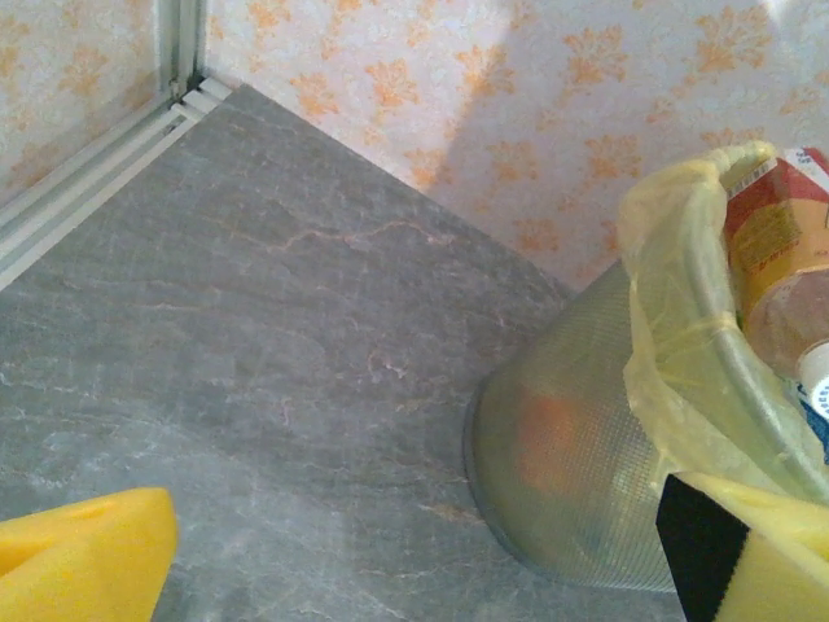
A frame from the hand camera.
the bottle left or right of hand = right
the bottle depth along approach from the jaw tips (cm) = 17
